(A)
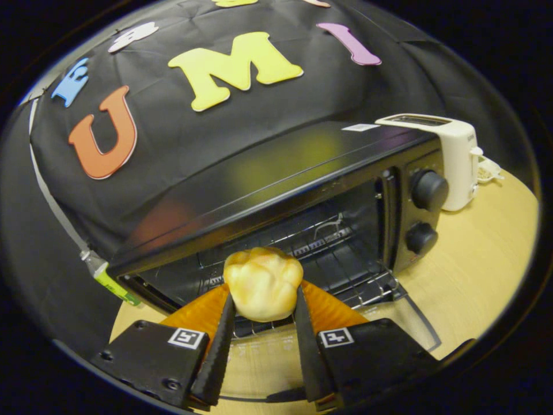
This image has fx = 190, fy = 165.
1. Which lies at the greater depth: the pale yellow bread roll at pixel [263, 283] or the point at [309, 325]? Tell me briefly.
The pale yellow bread roll at pixel [263, 283], by depth.
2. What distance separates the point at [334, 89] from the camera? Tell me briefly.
Estimated at 43.4 cm.
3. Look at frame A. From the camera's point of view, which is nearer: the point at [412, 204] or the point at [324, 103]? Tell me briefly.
The point at [412, 204] is nearer.
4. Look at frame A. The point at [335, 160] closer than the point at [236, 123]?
yes
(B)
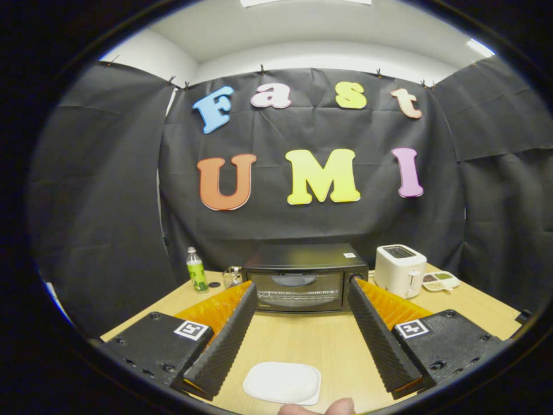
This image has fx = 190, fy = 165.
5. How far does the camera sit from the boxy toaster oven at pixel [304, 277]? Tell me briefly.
41.7 cm or so.
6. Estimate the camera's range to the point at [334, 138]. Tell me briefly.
Maybe 87.9 cm.
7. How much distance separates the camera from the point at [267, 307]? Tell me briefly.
About 48.4 cm from the camera.
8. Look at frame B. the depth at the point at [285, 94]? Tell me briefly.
Approximately 91.2 cm.
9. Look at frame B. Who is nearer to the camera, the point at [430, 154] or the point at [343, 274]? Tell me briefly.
The nearer one is the point at [343, 274].
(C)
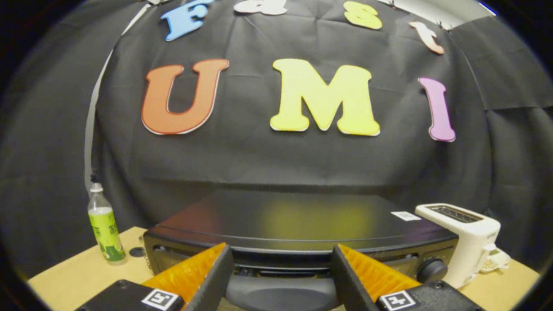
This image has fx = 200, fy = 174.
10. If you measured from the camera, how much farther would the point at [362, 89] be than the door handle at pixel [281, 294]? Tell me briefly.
Around 50.4 cm deeper.
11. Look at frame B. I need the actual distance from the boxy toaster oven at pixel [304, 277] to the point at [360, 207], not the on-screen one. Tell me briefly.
Around 55.8 cm.
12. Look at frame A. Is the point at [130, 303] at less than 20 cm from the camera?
no
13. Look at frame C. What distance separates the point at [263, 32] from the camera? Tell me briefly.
63.2 cm from the camera.
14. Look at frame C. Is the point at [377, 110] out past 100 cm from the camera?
no
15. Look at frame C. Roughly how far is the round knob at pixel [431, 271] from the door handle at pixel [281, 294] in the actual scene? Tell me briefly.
Roughly 15.1 cm in a straight line.
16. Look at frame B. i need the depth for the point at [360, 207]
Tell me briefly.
It's 82.0 cm away.
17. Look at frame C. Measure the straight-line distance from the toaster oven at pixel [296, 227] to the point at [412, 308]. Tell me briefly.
It's about 14.9 cm.
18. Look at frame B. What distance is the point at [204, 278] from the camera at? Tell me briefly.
It's 62.5 cm away.
